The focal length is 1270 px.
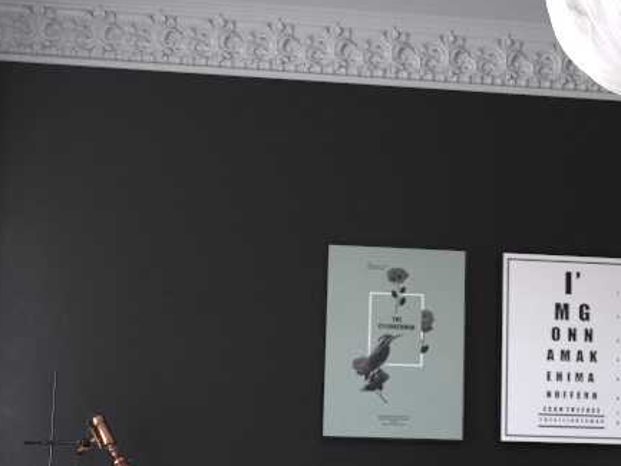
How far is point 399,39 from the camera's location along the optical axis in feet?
23.9

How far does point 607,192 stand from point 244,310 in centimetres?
216

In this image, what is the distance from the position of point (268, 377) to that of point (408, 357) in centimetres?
76

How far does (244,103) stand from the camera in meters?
7.25

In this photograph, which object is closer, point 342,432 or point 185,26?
point 342,432

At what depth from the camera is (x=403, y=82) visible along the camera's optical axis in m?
7.27

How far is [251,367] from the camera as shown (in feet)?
22.7

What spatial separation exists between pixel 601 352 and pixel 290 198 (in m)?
1.93

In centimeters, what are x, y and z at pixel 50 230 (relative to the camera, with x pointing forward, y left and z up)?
(706, 138, 0)

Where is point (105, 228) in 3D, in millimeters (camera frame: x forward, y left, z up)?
(7072, 1095, 14)

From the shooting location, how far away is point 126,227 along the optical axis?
7.08 metres

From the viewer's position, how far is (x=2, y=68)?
7.26 metres

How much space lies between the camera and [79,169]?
714cm

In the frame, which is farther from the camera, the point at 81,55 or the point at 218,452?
the point at 81,55

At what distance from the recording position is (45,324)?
22.8 ft

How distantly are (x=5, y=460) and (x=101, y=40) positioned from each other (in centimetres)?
232

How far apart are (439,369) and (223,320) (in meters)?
1.20

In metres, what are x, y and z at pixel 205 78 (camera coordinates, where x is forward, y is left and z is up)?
(7.28, 0.57, 0.85)

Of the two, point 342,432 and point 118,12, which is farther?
point 118,12

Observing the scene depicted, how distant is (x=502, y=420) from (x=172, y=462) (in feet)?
5.86

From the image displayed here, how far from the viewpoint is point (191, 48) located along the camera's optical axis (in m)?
7.25
